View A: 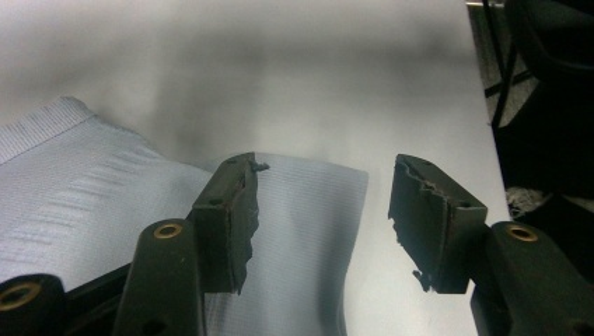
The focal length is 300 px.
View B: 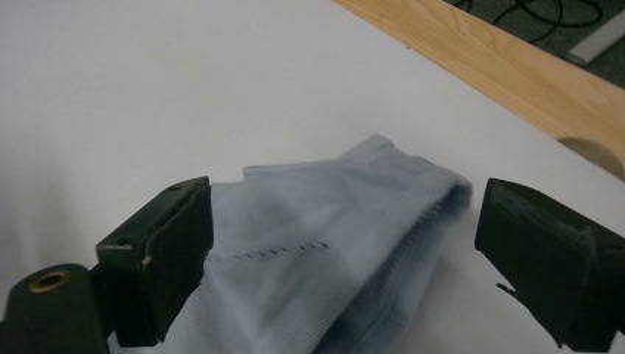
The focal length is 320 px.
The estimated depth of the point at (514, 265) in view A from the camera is 6.1 cm.
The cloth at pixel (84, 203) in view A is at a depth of 15.8 cm.
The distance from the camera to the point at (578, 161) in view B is 20.4 cm.
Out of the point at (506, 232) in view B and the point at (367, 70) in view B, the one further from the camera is the point at (367, 70) in view B.
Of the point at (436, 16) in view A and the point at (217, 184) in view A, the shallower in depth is the point at (217, 184) in view A.
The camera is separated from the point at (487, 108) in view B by 23.0 cm.
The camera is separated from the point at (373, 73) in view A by 19.8 cm.
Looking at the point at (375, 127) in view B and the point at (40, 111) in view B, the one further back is the point at (40, 111) in view B.
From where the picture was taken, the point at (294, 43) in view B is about 28.5 cm away.
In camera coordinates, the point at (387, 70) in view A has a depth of 19.9 cm.
